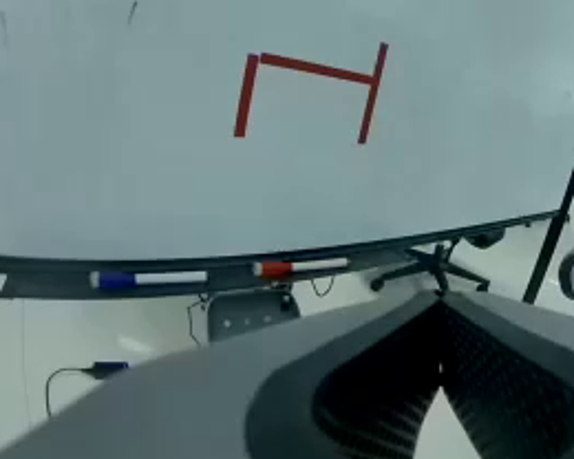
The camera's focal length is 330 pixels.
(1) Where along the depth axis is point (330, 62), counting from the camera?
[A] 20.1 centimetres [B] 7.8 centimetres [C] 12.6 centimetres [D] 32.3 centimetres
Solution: D
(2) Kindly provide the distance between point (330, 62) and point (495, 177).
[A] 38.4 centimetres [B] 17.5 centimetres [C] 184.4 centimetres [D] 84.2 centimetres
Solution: A
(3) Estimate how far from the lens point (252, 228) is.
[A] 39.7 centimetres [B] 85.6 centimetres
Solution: A
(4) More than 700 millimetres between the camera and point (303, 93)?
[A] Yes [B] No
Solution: B
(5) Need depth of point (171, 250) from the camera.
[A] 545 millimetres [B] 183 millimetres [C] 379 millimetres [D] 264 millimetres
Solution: C
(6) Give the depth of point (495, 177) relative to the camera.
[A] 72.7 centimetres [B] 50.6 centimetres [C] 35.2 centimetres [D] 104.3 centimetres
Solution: B
